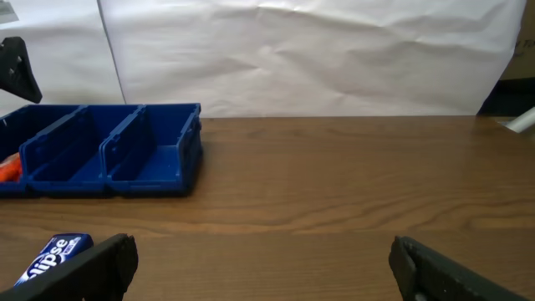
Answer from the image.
<question>Given the gripper's current pointing direction, how far ahead of the fingertips is the tray at (x=150, y=159)? A rough figure will do. Spell it out.</question>
<answer>Thirteen inches</answer>
<question>in gripper frame, up/down to the blue packet at (x=53, y=256)? A rough figure will do. Spell it out.</question>
<answer>Down by five inches</answer>
<question>Suppose you drive the end effector forward by 8 inches. Would you still come up short of the blue packet at (x=53, y=256)?</question>
<answer>No</answer>
<question>can u tell if the blue packet at (x=53, y=256) is left or right of gripper</question>
<answer>Left</answer>
<question>Left or right of the claw is the tray at (x=150, y=159)?</question>
<answer>Left</answer>
